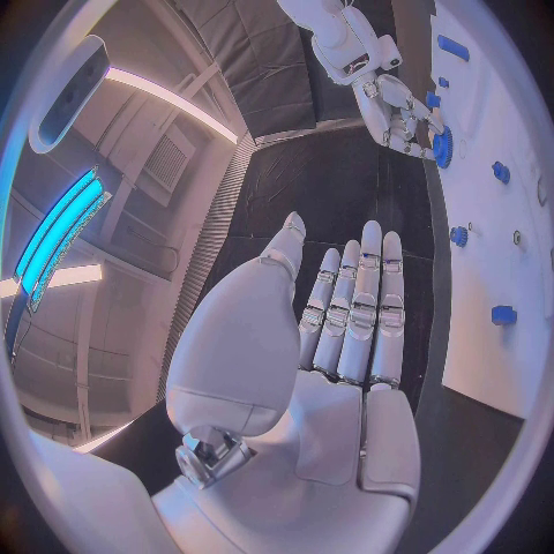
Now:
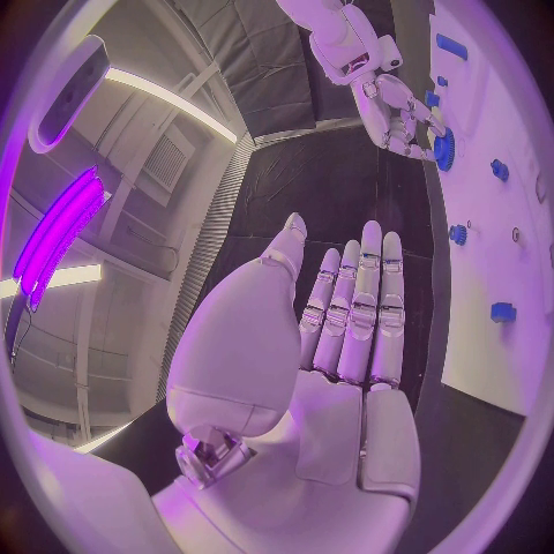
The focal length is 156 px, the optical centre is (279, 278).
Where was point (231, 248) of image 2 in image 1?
[231, 248]
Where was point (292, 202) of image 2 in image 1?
[293, 202]
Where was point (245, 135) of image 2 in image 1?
[245, 135]
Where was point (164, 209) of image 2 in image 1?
[165, 209]
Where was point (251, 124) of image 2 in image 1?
[251, 124]
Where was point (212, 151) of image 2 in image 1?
[213, 151]
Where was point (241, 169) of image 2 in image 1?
[243, 169]
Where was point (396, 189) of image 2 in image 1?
[397, 190]
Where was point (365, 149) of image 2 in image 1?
[365, 149]
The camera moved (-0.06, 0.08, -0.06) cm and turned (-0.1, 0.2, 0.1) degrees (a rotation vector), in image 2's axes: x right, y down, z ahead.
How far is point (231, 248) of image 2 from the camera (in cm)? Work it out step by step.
In image 1: (231, 248)
Lens distortion: small
With the camera's turn undone = (231, 248) rotated by (0.1, -0.2, -0.1) degrees = (230, 248)
Shift in x = 230 − 231 = -1 px, too small to triangulate
Estimated depth ≈ 114.5 cm
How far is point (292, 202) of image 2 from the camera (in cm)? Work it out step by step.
In image 1: (293, 202)
Lens distortion: too large to triangulate
Estimated depth ≈ 94.5 cm
